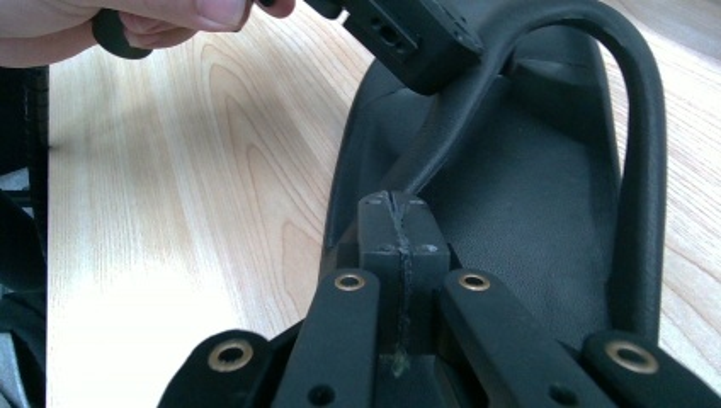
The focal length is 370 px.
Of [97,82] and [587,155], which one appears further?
[97,82]

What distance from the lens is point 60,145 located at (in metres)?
0.250

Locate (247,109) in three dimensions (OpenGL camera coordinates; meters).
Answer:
(-0.068, 0.057, -0.225)

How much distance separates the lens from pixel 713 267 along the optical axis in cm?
12.9

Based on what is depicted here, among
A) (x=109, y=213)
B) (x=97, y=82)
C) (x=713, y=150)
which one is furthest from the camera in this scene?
(x=97, y=82)

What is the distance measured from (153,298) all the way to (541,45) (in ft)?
0.750

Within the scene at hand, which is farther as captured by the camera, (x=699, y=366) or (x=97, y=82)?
(x=97, y=82)

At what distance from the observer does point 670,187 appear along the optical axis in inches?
5.75

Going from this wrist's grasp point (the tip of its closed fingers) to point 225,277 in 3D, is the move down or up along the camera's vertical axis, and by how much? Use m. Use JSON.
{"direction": "down", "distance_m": 0.028}

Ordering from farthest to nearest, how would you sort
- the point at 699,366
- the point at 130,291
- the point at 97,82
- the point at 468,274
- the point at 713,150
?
1. the point at 97,82
2. the point at 130,291
3. the point at 713,150
4. the point at 699,366
5. the point at 468,274

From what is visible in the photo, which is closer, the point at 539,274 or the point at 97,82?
the point at 539,274

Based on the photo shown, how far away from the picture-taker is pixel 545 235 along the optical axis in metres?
0.138

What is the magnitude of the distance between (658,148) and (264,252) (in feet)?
0.545

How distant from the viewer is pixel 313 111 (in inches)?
8.34

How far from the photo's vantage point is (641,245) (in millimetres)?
124

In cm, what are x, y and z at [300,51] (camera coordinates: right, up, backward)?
(-3.9, 10.0, -24.3)

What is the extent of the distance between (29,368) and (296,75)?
20.8 centimetres

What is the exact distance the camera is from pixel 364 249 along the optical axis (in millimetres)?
80

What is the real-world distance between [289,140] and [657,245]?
0.555 feet

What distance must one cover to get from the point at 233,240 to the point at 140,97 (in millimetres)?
152

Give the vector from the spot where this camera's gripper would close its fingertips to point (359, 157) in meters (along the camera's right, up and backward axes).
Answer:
(-0.009, 0.029, -0.068)

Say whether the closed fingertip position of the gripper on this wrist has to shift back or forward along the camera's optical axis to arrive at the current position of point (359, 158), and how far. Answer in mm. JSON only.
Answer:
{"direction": "forward", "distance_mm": 67}

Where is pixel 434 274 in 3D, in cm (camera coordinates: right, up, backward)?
(1.6, -1.5, -7.8)

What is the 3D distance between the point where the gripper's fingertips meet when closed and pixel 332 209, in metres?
0.063

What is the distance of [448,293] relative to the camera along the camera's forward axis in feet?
0.225

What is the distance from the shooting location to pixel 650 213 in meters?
0.130

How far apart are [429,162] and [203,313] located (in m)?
0.123
